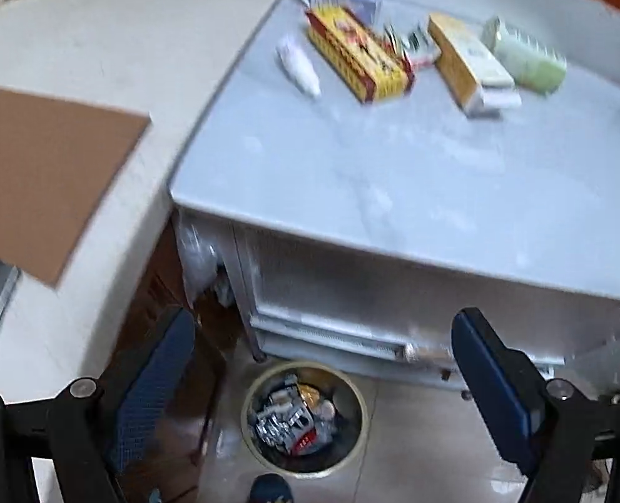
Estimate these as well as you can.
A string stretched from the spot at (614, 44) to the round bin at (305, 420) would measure 37.1 inches.
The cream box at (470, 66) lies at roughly 12.9 inches from the camera.
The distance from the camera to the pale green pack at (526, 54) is 13.3 inches.
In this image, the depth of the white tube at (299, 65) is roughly 13.2 inches.
